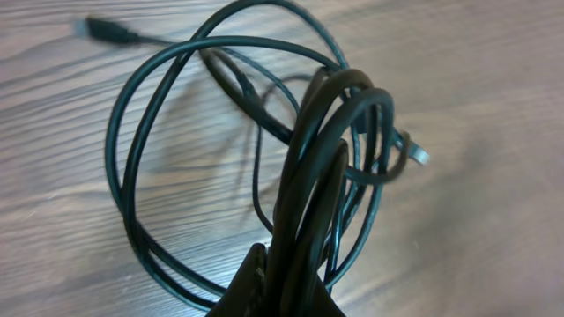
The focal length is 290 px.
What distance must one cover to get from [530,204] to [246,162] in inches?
14.17

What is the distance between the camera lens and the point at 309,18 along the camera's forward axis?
26.3 cm

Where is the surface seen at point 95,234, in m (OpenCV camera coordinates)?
(-0.151, 0.061, 0.229)

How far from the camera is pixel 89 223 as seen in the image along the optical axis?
0.228 metres

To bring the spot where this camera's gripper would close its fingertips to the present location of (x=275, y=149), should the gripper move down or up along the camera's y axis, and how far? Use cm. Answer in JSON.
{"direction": "up", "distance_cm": 4.3}

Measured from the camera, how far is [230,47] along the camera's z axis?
245mm

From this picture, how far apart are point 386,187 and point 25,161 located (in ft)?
1.030

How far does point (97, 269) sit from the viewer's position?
9.12 inches

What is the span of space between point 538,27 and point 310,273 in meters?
0.438

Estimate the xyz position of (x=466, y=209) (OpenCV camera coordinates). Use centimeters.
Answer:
(21.2, 5.8, 32.8)

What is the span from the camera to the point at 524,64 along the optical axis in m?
0.335

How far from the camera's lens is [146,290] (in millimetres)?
243

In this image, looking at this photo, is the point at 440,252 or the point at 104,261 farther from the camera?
the point at 440,252

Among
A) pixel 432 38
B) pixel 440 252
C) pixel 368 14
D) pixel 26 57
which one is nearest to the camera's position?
pixel 26 57

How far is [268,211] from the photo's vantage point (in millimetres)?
265

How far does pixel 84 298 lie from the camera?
23.1cm

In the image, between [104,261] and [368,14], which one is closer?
[104,261]

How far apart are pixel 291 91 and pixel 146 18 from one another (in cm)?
13.2

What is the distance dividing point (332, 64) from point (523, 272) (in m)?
0.361

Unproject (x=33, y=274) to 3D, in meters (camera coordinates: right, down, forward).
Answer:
(-0.193, 0.090, 0.220)

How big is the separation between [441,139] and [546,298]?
27.7cm

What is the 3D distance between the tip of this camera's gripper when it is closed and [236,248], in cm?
17.7

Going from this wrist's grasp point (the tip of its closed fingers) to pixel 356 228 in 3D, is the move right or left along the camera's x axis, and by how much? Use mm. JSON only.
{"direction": "right", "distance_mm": 76}

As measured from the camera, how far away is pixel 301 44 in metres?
0.262

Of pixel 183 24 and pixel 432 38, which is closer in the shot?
pixel 183 24

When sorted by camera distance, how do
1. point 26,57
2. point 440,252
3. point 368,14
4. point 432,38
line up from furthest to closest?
point 440,252, point 432,38, point 368,14, point 26,57

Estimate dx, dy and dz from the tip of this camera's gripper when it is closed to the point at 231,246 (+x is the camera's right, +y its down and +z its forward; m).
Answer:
(-0.046, 0.046, 0.164)
